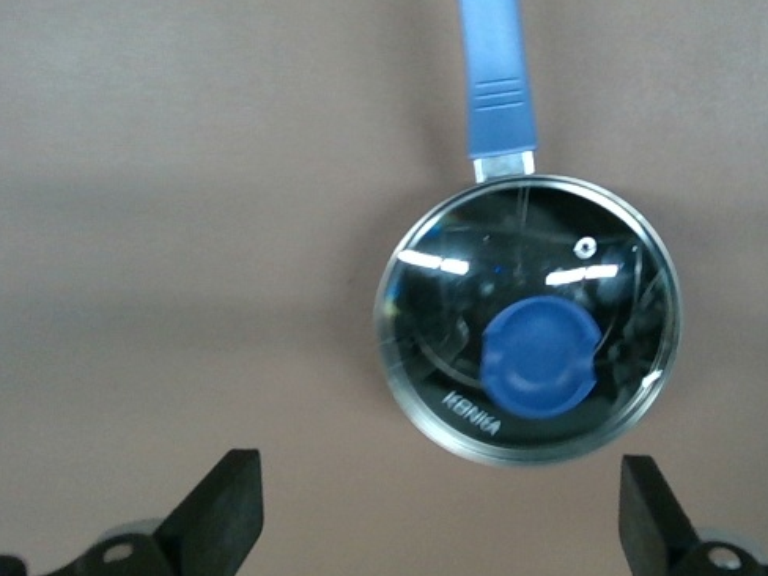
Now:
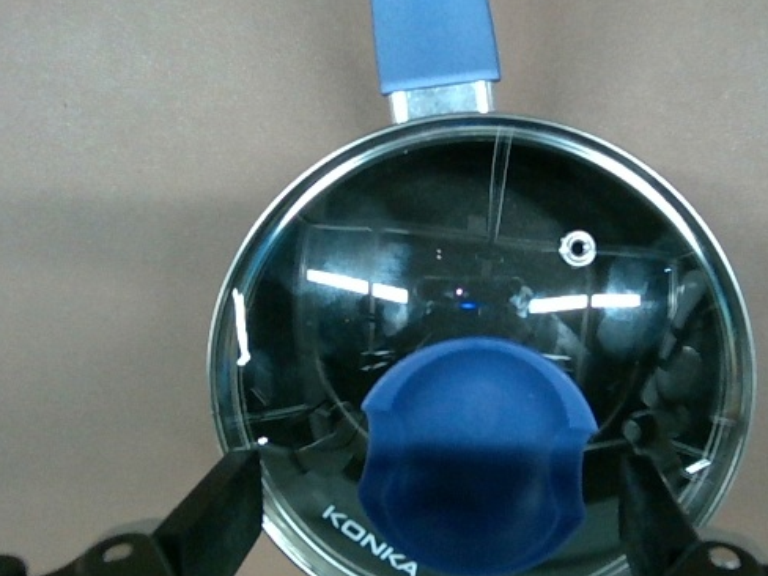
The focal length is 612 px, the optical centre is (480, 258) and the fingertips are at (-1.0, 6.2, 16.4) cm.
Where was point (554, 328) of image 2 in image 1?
[573, 290]
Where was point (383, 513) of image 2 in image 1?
[491, 384]
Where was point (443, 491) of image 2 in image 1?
[522, 372]
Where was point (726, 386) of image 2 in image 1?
[664, 320]
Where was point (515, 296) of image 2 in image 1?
[551, 273]
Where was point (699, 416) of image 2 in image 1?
[654, 343]
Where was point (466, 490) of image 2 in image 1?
[533, 376]
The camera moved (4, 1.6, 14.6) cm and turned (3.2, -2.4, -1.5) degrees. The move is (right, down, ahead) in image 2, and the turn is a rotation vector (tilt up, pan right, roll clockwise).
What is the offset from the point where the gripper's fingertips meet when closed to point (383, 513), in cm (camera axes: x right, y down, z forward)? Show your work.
Match in image 1: (491, 384)
Lens distortion: small
Without the rotation = (491, 384) rotated by (-3.2, 2.4, 1.5) degrees = (513, 421)
Parallax in x = 513 − 383 = 130 px
Pixels from centre = 513 − 480 = 33 px
Depth = (focal length × move right − pixels from centre × move ahead) ÷ parallax = (612 × 4 − 33 × 14.6) ÷ 130 = (2448 − 481.8) ÷ 130 = 1966.2 ÷ 130 = 15.1 cm
Right of the camera = (x − centre x) × depth ÷ focal length = (383 − 480) × 15.1 ÷ 612 = -2.4 cm
Down from the camera = (y − centre y) × depth ÷ focal length = (513 − 258) × 15.1 ÷ 612 = 6.3 cm
Offset = (right, down, depth) − fingertips = (-2.4, 6.3, 15.1) − (-1.0, 6.2, 16.4) = (-1.4, 0.1, -1.3) cm
Between the fingers? yes
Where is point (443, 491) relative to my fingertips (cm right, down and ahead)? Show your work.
Match in image 1: (522, 372)
Lens distortion: small
Without the rotation = (522, 372) rotated by (-3.2, 2.4, 1.5) degrees = (545, 410)
Parallax in x = 545 − 443 = 102 px
Pixels from centre = 545 − 480 = 65 px
Depth = (focal length × move right − pixels from centre × move ahead) ÷ parallax = (612 × 4 − 65 × 14.6) ÷ 102 = (2448 − 949) ÷ 102 = 1499 ÷ 102 = 14.7 cm
Right of the camera = (x − centre x) × depth ÷ focal length = (443 − 480) × 14.7 ÷ 612 = -0.9 cm
Down from the camera = (y − centre y) × depth ÷ focal length = (491 − 258) × 14.7 ÷ 612 = 5.6 cm
Offset = (right, down, depth) − fingertips = (-0.9, 5.6, 14.7) − (-1.0, 6.2, 16.4) = (0.1, -0.6, -1.7) cm
Between the fingers? yes
